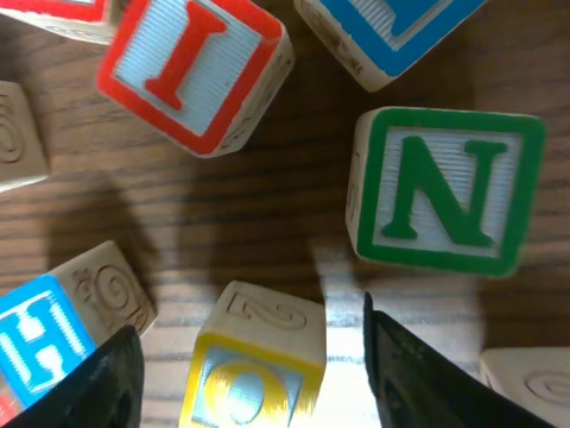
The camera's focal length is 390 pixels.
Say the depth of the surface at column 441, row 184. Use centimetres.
It's about 7.5 centimetres away.
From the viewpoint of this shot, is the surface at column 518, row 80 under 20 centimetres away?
Yes
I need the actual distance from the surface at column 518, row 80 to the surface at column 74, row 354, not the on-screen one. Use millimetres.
About 128 millimetres, straight-line.
